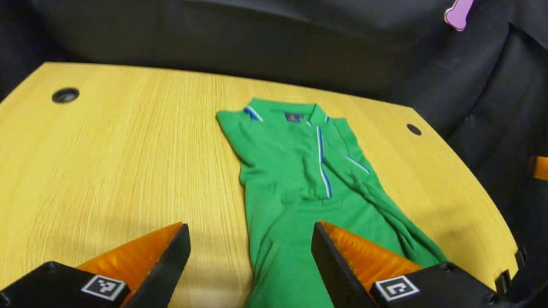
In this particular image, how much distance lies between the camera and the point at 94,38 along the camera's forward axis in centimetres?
35.0

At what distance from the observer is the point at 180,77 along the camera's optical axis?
44.7cm

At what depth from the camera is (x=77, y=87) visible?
1.080 ft

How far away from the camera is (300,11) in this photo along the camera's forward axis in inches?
16.63

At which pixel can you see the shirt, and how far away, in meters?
[302,211], 0.278 meters

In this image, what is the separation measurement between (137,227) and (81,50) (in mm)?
451

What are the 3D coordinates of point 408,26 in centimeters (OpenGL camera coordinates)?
(35.3, 35.4, -48.0)

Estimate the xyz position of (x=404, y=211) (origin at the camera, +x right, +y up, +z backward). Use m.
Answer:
(0.201, -0.104, -0.333)

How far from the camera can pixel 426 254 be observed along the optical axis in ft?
0.84

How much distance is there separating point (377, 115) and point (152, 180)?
1.732 ft

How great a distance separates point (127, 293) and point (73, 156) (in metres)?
0.27

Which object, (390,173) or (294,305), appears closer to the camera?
(294,305)

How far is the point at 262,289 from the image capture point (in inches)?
7.70

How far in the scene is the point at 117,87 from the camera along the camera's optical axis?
1.196 feet

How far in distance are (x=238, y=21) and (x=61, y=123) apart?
38.6cm

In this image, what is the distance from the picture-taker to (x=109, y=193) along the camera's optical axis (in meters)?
0.23

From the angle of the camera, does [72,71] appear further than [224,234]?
Yes
